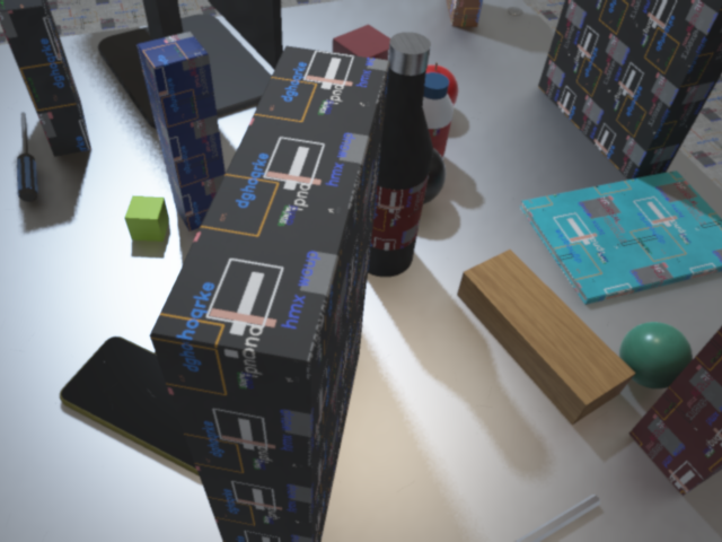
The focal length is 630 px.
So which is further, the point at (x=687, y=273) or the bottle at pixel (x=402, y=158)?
point at (x=687, y=273)
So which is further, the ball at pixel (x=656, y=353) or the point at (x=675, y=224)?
point at (x=675, y=224)
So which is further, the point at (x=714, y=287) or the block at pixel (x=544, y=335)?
point at (x=714, y=287)
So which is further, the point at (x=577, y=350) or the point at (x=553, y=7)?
point at (x=553, y=7)
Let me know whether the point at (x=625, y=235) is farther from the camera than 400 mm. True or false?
true
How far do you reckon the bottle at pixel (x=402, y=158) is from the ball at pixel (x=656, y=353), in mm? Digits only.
260
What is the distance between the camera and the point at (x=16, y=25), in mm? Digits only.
581
